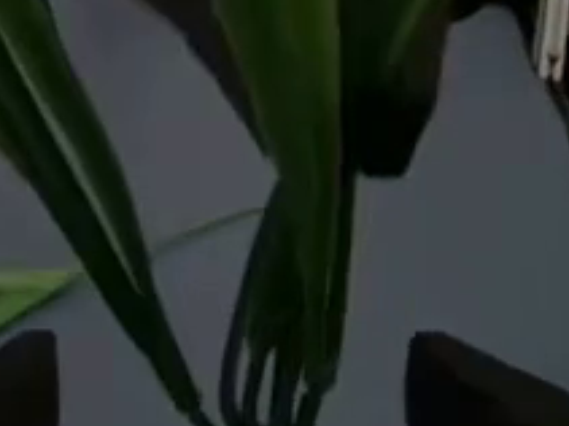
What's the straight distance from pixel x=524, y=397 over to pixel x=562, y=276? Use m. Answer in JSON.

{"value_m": 0.553}

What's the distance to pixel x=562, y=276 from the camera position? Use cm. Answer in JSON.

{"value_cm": 61.9}

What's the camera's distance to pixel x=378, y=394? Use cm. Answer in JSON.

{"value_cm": 52.2}

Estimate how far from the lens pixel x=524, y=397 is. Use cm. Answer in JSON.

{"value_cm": 9.0}

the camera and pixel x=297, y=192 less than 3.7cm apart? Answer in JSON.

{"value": false}

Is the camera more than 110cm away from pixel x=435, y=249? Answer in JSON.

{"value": false}

